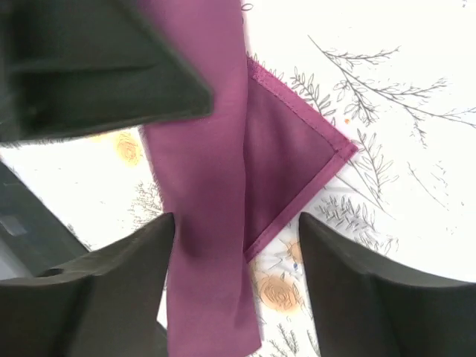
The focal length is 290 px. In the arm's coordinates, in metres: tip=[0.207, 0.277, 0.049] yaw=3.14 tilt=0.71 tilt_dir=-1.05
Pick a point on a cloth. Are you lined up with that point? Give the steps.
Cloth: pixel (222, 166)
Where the gripper would land if lowered straight down: (257, 200)
Offset right in the picture ~ -0.009 m
Offset up in the picture ~ 0.026 m
Picture right, in the arm's axes = (cos(yaw), sin(yaw)) = (cos(3.14), sin(3.14)) = (-1.000, 0.002)
Picture up, in the arm's axes = (-sin(yaw), cos(yaw)) = (-0.002, -1.000)
Move = offset right * picture right + offset up * picture up = -0.009 * (-1.000, 0.002) + 0.026 * (-0.002, -1.000) = (0.009, -0.026) m
New position = tip + move = (0.207, 0.277) + (0.009, -0.026) = (0.216, 0.251) m
Distance to move = sqrt(0.009**2 + (-0.026)**2) = 0.028 m
Lined up (within 0.02 m)? 0.028 >= 0.02, so no
